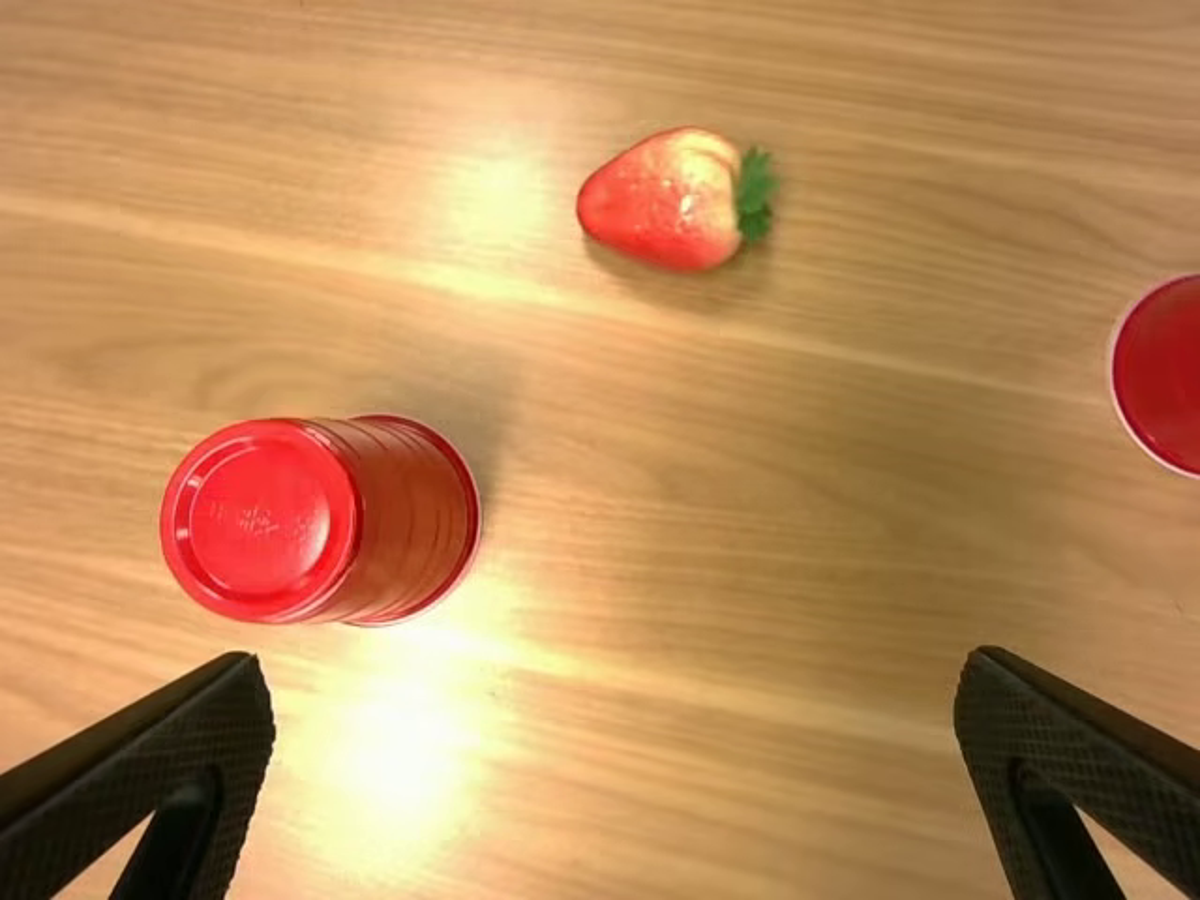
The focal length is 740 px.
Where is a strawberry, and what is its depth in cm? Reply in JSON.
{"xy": [681, 197], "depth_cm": 29.8}
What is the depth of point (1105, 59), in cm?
35.3
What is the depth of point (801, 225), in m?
0.346
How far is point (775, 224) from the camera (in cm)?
34.6
